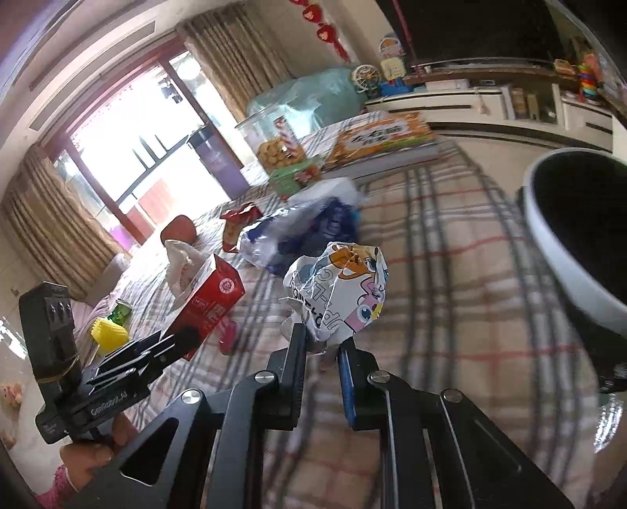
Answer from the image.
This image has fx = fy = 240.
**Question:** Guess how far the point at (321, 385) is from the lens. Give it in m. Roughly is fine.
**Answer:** ~0.13 m

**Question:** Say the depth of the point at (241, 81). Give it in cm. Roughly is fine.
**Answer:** ~179 cm

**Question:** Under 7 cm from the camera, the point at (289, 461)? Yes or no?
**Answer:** no

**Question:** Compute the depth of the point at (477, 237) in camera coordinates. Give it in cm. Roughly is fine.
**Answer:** ~14 cm

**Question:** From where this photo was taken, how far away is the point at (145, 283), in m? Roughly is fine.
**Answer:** ~0.53 m

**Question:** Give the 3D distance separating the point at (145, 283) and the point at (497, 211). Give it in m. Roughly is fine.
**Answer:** ~0.72 m

